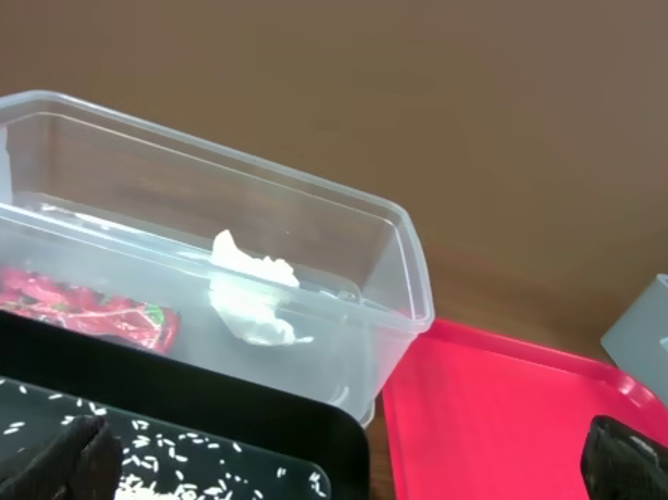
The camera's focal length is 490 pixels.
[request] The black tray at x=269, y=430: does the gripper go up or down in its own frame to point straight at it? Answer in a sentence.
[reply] In the tool frame, pointing straight at the black tray at x=269, y=430 requires the gripper to move down.
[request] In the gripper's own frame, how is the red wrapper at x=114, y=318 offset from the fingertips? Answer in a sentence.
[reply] You'd move 157 mm left, 96 mm down and 200 mm forward.
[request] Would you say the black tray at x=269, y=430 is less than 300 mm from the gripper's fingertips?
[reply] Yes.
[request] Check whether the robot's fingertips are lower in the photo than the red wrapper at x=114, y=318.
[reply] Yes.
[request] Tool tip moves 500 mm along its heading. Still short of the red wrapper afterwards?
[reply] No.
